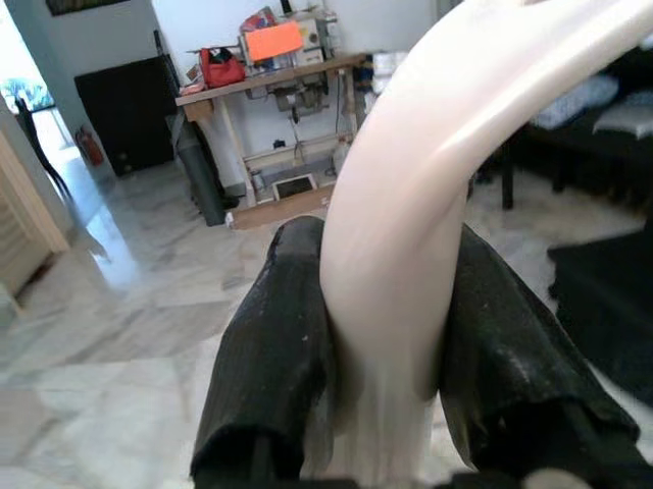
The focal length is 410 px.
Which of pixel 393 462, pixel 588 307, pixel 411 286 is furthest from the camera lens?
pixel 588 307

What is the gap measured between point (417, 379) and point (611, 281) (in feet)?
3.366

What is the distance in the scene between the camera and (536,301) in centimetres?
6.6

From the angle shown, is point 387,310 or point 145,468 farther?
point 145,468

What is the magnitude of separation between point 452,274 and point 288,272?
26 mm

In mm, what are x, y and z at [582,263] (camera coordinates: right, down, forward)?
(591, 62, 959)

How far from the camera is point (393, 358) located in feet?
0.210

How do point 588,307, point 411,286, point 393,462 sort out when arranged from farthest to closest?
1. point 588,307
2. point 393,462
3. point 411,286

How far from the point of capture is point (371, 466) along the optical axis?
8.0 centimetres

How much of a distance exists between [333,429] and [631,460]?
0.045 metres

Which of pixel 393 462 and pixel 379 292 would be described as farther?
pixel 393 462

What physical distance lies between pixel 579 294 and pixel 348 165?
1057mm

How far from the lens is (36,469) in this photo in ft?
3.402

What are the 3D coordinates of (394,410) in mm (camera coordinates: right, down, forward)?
(11, 30, 71)

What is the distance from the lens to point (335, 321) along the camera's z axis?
0.063 m

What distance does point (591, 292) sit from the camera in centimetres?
90.4

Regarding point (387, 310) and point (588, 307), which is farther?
point (588, 307)

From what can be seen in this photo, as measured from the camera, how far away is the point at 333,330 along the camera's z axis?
0.210 ft

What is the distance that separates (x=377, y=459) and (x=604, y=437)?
0.126 feet

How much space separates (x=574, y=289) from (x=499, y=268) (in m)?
1.037

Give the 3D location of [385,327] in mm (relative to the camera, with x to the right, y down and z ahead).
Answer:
(8, 13, 61)

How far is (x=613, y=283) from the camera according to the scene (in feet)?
2.921

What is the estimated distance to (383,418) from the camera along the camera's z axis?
0.072 metres
